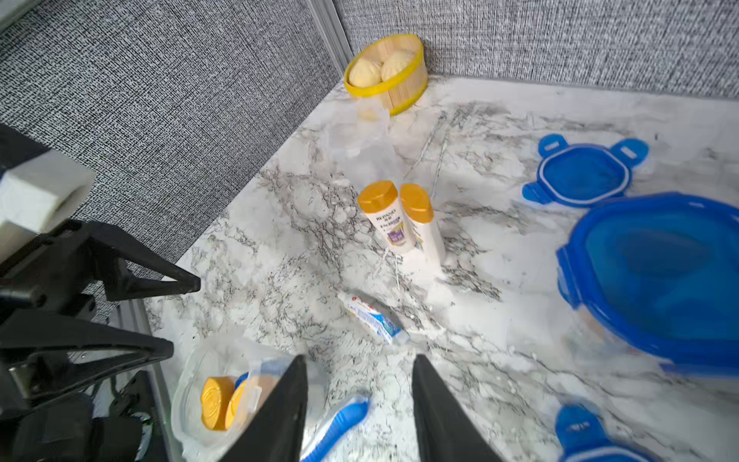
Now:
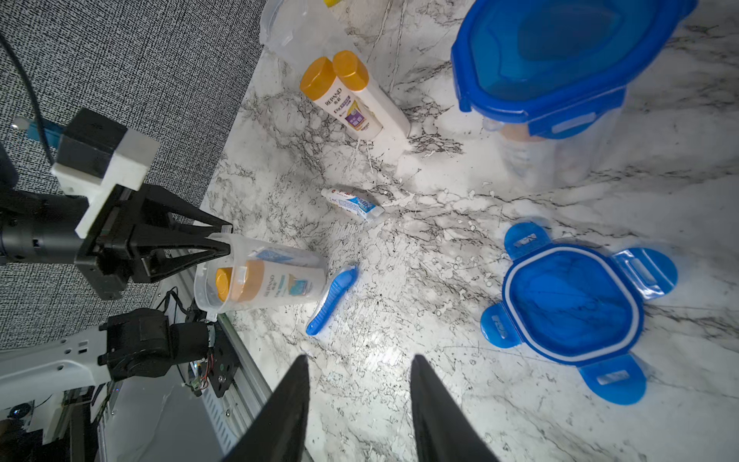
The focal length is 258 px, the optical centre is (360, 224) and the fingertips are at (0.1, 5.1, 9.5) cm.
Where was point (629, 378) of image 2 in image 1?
out of view
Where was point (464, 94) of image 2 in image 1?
[584, 292]
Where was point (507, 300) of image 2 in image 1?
out of view
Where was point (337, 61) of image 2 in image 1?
[405, 191]
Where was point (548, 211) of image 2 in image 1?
[598, 397]
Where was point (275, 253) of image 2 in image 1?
[279, 364]
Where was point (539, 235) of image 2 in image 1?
[593, 425]
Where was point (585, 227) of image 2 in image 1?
[641, 429]
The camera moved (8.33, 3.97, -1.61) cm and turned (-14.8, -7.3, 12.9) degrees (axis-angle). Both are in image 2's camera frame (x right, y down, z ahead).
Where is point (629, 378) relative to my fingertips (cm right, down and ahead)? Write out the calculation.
In image 1: out of view, so can't triangulate
Depth ≈ 17.6 cm
Right of the camera ≈ 18.4 cm
Down from the camera ≈ 9.8 cm
From the fingertips = (right, down, depth) − fingertips = (18.4, 9.8, 17.6) − (0.1, 5.1, 9.5) = (18.3, 4.7, 8.1) cm
Would the fingertips close on that exact spot? no
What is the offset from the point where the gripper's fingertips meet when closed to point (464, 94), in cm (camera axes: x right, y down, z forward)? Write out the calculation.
In image 1: (584, 292)
Lens distortion: small
With the camera's turn undone = (584, 292) rotated by (14.8, 7.3, -12.9) degrees = (650, 167)
Parallax in x = 650 − 464 = 186 px
Pixels from centre = 650 − 360 = 290 px
Depth = (focal length × move right − pixels from centre × move ahead) ÷ parallax = (258 × 8.33 − 290 × (-1.61)) ÷ 186 = (2149.14 − (-466.9)) ÷ 186 = 2616.04 ÷ 186 = 14.1 cm
Right of the camera ≈ 5.7 cm
Down from the camera ≈ -6.6 cm
From the fingertips = (right, down, depth) − fingertips = (5.7, -6.6, 14.1) − (0.1, 5.1, 9.5) = (5.6, -11.7, 4.6) cm
Would the fingertips close on that exact spot? no
